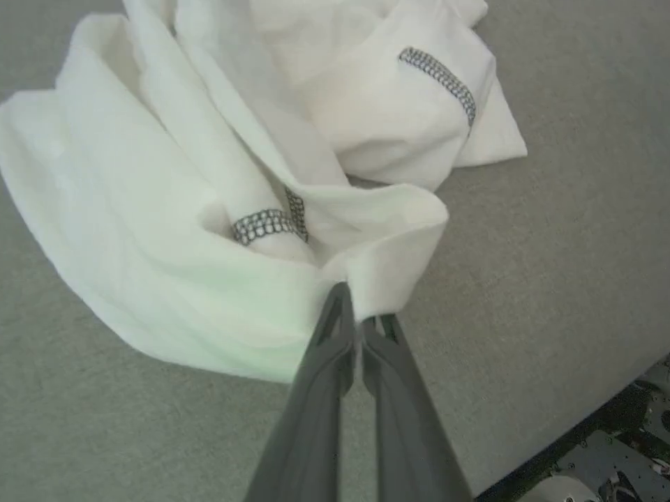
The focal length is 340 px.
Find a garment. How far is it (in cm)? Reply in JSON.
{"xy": [168, 145], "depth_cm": 11.8}
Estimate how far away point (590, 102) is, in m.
0.23
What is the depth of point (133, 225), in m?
0.11
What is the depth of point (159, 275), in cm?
11.5
